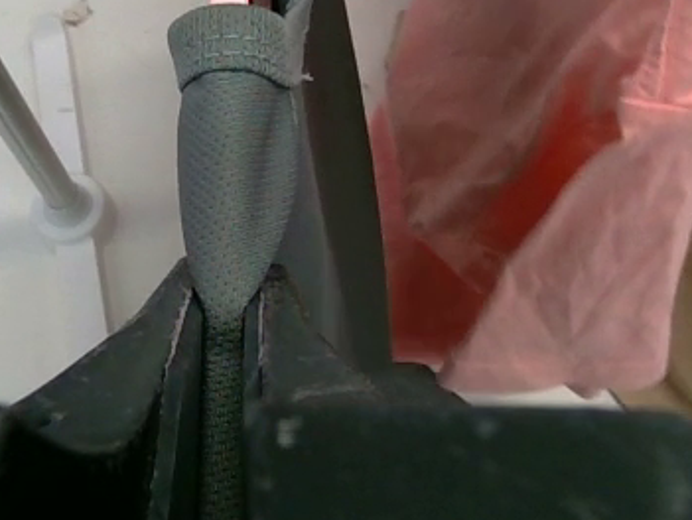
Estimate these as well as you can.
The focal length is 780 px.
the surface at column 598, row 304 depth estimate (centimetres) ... 28.5
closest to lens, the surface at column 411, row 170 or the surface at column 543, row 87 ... surface at column 543, row 87
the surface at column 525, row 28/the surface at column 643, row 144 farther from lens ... surface at column 525, row 28
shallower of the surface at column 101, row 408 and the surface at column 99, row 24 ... surface at column 101, row 408
